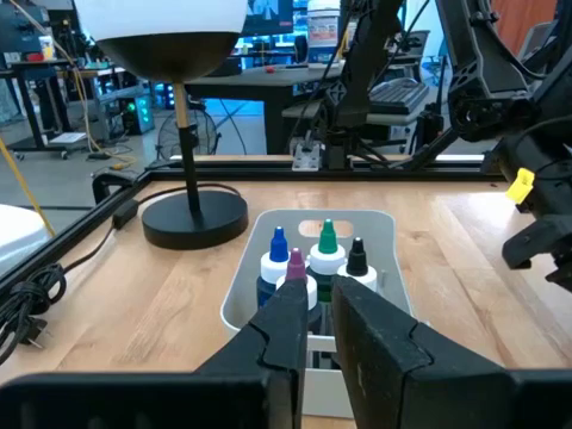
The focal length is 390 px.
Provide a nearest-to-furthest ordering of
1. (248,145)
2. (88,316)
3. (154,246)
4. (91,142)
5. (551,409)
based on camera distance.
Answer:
(551,409) < (88,316) < (154,246) < (248,145) < (91,142)

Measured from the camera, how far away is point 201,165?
793 millimetres

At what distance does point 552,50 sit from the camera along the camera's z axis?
0.62 metres

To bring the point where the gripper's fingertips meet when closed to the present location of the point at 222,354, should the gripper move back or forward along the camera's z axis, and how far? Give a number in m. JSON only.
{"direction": "back", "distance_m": 0.047}

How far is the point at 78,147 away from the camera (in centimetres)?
375.1

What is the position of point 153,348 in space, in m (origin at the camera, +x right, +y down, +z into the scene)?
(-0.121, 0.122, 0.345)

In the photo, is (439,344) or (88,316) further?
(88,316)

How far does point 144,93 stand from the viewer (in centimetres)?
436.7

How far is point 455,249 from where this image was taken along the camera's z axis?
19.39 inches

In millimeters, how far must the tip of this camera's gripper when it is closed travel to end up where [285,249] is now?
173

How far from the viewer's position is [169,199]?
1.983 feet

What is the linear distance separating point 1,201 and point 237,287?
311.1 centimetres

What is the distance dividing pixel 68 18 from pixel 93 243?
3942mm

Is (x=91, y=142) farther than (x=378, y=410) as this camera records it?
Yes

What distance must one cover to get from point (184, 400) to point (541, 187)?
380 millimetres

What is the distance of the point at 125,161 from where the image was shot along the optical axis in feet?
11.13

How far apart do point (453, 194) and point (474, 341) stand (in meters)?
0.36

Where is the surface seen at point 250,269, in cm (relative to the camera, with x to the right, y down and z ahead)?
(-3.1, 4.9, 33.8)

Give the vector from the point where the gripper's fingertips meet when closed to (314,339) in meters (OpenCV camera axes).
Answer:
(0.009, 0.059, 0.135)

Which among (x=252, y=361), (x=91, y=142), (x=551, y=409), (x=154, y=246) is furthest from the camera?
(x=91, y=142)

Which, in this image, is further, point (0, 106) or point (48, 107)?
point (0, 106)

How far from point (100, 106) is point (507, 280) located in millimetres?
4073

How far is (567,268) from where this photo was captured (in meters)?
0.30

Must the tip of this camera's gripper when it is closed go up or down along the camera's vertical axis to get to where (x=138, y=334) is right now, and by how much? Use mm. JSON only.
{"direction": "down", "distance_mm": 94}

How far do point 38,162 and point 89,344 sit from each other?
154.66 inches

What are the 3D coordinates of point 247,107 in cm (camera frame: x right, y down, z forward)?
(-36.0, -98.3, 356.1)

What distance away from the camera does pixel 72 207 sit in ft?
8.51
